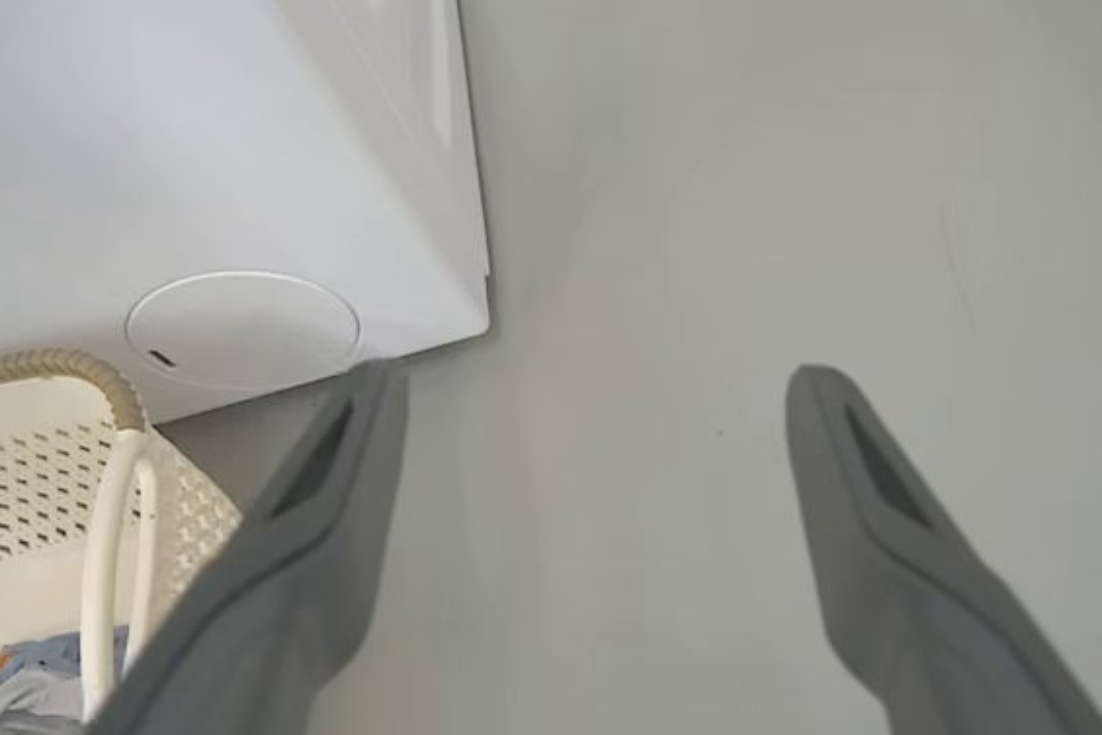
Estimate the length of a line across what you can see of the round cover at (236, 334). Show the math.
Actual size ≈ 10.4 cm
Edge pixels: (126, 334), (358, 334)
Size in pixels = 358 − 126 = 232 px
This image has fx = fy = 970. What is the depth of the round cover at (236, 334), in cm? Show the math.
Depth = focal length × actual size ÷ size in pixels = 970 × 10.4 ÷ 232 = 43.5 cm
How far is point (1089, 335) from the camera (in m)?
0.416
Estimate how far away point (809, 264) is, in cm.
47.6
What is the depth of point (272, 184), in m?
0.376
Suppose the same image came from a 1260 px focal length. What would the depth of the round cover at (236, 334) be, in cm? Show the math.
Depth = focal length × actual size ÷ size in pixels = 1260 × 10.4 ÷ 232 = 56.5 cm
